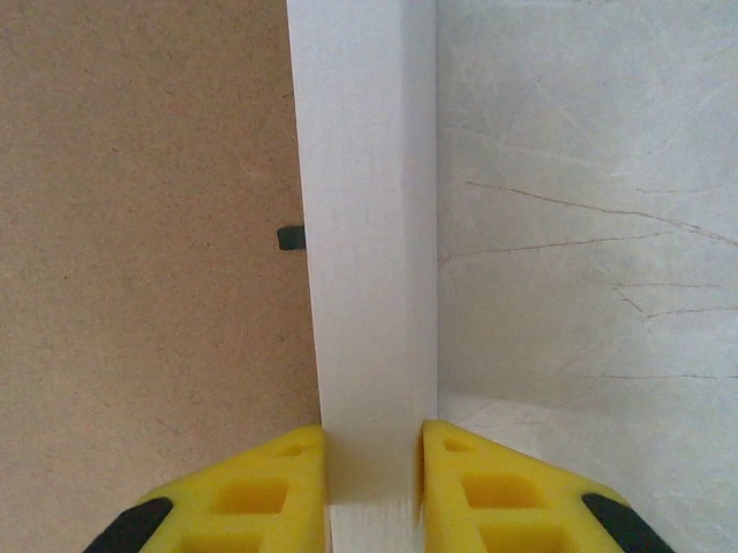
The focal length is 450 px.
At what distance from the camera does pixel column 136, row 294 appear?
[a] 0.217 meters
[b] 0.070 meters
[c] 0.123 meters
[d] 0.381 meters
c
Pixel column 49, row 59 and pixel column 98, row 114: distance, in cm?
1.8 centimeters
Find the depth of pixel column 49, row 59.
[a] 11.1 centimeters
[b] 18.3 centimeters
a
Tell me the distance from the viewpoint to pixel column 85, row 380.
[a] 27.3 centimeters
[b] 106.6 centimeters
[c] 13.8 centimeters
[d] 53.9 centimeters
c
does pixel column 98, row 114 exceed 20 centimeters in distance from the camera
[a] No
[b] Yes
a
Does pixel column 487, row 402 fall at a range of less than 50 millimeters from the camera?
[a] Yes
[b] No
b
